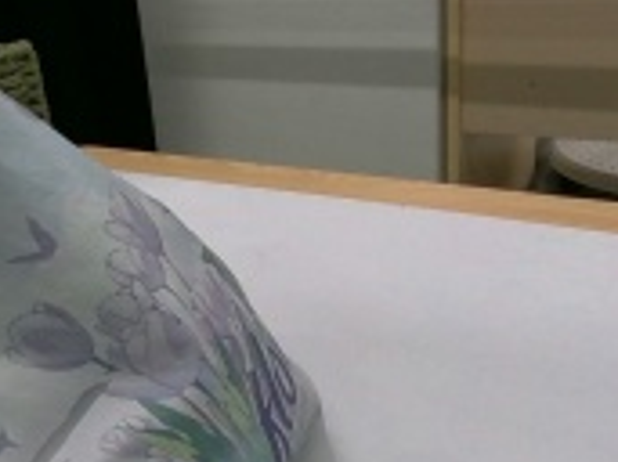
the surface at (x=504, y=355) camera range	35 centimeters
the surface at (x=406, y=9) z distance from camera	163 centimeters
the surface at (x=290, y=99) depth	180 centimeters
the surface at (x=399, y=286) or the surface at (x=580, y=225) in front	The surface at (x=399, y=286)
the surface at (x=410, y=250) observed depth	46 centimeters
